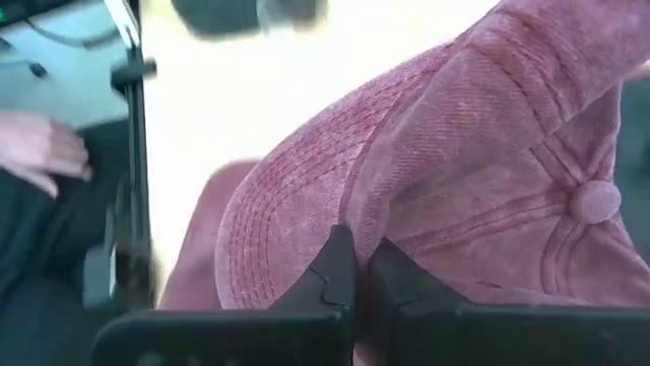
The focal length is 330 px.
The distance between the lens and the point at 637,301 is 127 millimetres.
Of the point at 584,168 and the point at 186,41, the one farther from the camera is the point at 186,41.
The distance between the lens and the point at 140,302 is 295 millimetres.
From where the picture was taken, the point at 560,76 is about 94 millimetres away.
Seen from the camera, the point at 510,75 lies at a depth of 93 millimetres.
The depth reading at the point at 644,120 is 296 millimetres.
